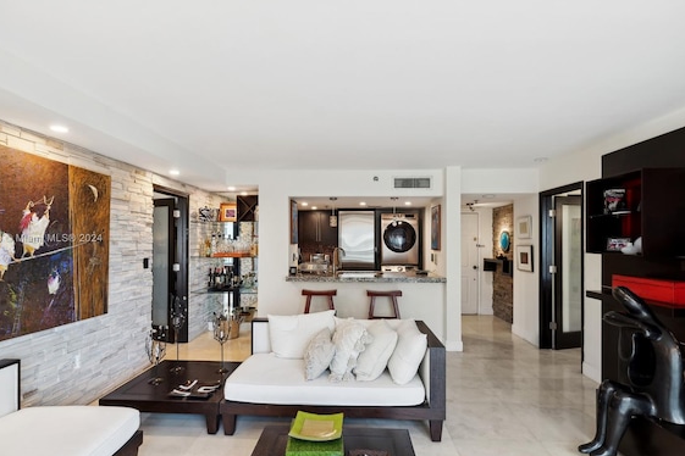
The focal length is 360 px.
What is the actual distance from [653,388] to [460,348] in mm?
2817

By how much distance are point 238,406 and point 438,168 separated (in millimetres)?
4034

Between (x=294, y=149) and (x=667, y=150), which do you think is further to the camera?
(x=294, y=149)

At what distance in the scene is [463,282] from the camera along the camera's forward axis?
757 centimetres

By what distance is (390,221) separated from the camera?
7.58 meters

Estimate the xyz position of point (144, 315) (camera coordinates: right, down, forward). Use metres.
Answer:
(-2.33, 1.03, 4.19)

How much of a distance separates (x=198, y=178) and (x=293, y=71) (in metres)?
3.07

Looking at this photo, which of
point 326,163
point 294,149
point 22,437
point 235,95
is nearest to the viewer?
point 22,437

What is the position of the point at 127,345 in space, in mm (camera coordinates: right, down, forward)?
(-2356, 1293, 3893)

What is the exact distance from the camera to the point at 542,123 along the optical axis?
10.8 ft

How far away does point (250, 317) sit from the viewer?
6.28 metres

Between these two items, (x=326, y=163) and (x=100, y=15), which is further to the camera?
(x=326, y=163)

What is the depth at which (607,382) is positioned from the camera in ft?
8.12

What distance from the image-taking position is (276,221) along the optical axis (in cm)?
537

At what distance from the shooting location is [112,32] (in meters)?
1.85

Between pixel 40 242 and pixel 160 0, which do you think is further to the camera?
pixel 40 242

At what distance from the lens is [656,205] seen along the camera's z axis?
103 inches

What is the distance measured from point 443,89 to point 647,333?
2.02 m

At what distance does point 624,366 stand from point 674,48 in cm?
238

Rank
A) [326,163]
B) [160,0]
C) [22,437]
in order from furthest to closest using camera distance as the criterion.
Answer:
[326,163]
[22,437]
[160,0]

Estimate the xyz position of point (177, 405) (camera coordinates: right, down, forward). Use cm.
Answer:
(-124, 134, 267)

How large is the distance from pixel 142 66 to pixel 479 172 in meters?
4.46

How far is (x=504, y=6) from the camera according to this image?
1.67m
